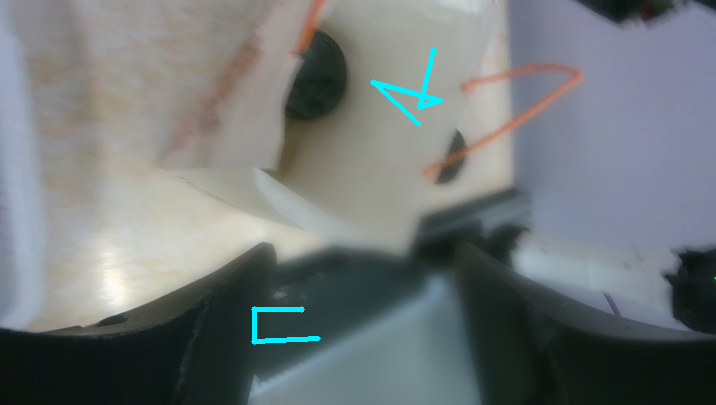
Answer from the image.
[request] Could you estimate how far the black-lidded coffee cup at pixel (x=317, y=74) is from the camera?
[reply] 35.9 cm
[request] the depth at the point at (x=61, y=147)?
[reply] 32.9 cm
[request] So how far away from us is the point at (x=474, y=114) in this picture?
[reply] 71.3 cm
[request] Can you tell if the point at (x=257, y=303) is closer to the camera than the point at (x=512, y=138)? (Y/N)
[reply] Y
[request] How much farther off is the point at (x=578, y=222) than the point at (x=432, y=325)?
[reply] 13.1 cm
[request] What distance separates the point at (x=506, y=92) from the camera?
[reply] 77.6 cm
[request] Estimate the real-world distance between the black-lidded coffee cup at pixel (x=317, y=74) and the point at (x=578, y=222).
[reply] 71.8 cm
